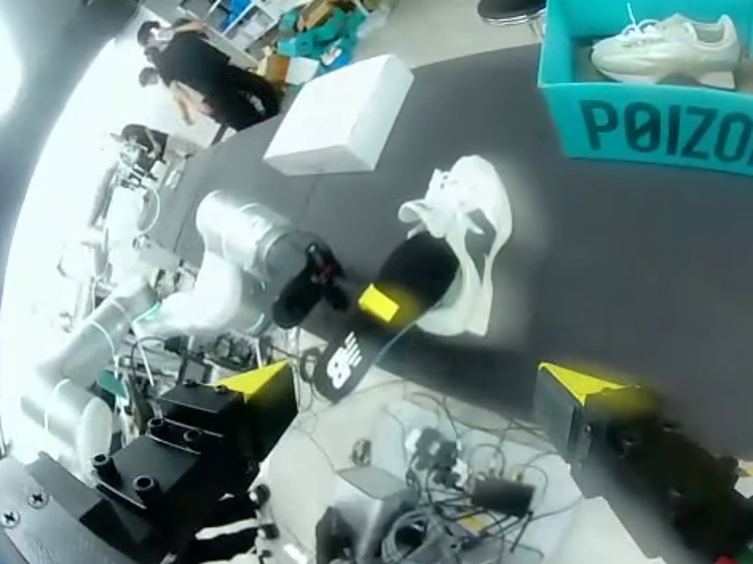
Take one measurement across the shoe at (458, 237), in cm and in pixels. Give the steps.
Physical size: about 24.0 cm
Edge pixels: (448, 172), (475, 334)
Size in pixels = sqrt((475 - 448)^2 + (334 - 172)^2) = 164 px
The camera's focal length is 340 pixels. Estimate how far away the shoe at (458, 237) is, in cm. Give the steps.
Distance = focal length * physical size / size in pixels = 340 * 24.0 / 164 = 49.8 cm
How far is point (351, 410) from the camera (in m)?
1.43
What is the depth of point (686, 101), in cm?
26.9
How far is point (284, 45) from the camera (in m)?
2.82
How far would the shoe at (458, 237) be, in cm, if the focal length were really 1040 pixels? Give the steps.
Distance = focal length * physical size / size in pixels = 1040 * 24.0 / 164 = 152.2 cm
